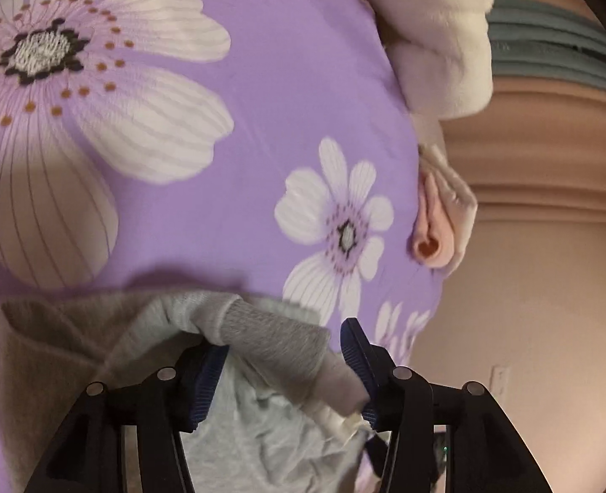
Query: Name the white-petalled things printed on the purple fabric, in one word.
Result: Flowers
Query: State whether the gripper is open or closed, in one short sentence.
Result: The gripper is open.
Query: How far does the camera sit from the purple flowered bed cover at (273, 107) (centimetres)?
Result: 19.8 cm, roughly.
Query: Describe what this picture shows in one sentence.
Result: A black two-fingered gripper is over a purple bed cover with large white flowers, with crumpled grey fabric between its fingers and rolled or folded pink and cream cloth items farther back.
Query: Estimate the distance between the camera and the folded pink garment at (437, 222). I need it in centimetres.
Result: The depth is 47.5 cm.
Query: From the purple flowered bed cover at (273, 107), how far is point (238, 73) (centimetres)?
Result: My estimate is 4.5 cm.
